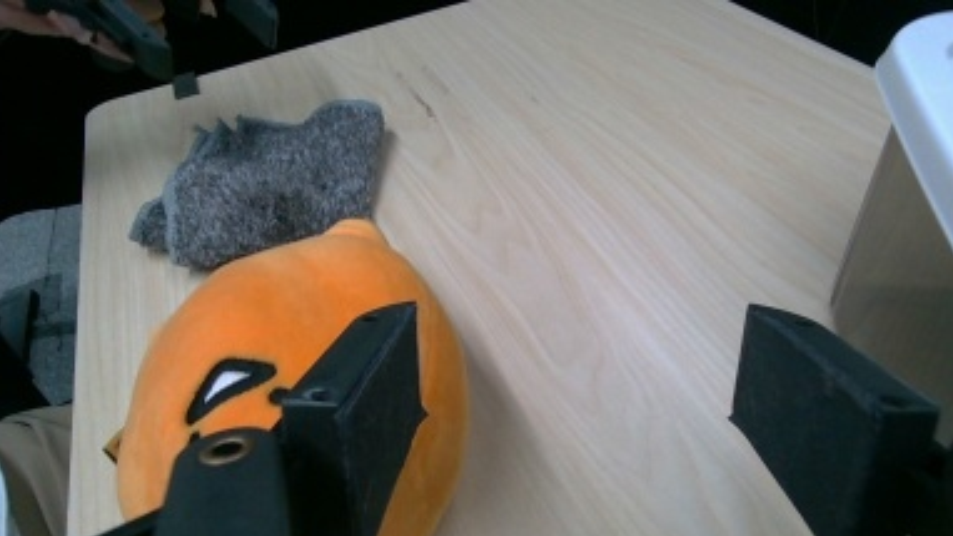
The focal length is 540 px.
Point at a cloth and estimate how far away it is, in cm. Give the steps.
Pixel: (275, 180)
Endpoints: (136, 221), (380, 142)
Apparent size = sqrt((380 - 136)**2 + (221 - 142)**2) = 256 px
Actual size ~ 16.2 cm
Depth = focal length * actual size / apparent size = 540 * 16.2 / 256 = 34.2 cm
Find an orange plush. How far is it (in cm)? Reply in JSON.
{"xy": [270, 307], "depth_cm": 17.0}
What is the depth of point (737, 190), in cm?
35.5
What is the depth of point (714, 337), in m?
0.280
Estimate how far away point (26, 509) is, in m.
0.332
